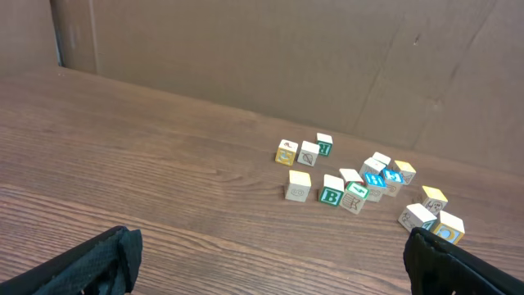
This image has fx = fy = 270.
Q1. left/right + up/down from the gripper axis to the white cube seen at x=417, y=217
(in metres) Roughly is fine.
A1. It's 0.21 metres right and 0.17 metres down.

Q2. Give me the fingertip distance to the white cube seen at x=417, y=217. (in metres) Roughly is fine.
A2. That's about 0.34 metres.

